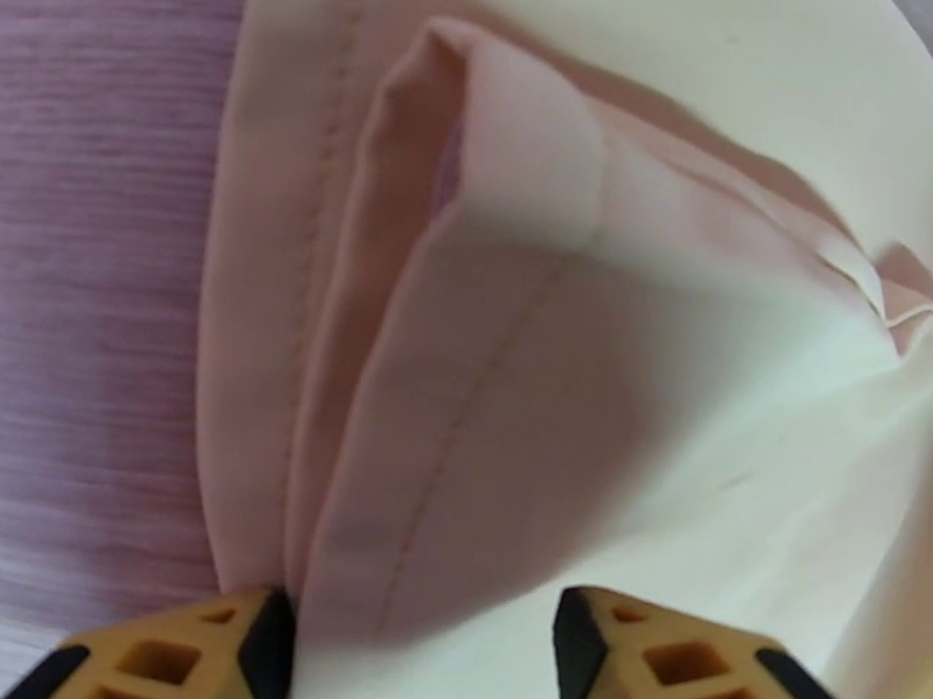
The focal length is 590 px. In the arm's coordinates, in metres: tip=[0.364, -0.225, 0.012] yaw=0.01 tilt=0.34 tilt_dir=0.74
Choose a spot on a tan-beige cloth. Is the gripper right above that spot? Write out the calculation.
Tan-beige cloth: at (586, 274)
Going straight down, the gripper lands at: (429, 610)
Offset right in the picture ≈ 0.021 m
Offset up in the picture ≈ 0.056 m
Picture right, in the arm's axes = (cos(yaw), sin(yaw)) = (cos(0.01), sin(0.01)) = (1.000, 0.010)
Picture up, in the arm's axes = (-sin(yaw), cos(yaw)) = (-0.010, 1.000)
Move = offset right × picture right + offset up × picture up = 0.021 × (1.000, 0.010) + 0.056 × (-0.010, 1.000) = (0.020, 0.056) m
Goal = tip + move = (0.364, -0.225) + (0.020, 0.056) = (0.384, -0.169) m
Distance to move = √(0.020² + 0.056²) = 0.059 m
Lined up (within 0.02 m)? 0.059 ≥ 0.02, so no
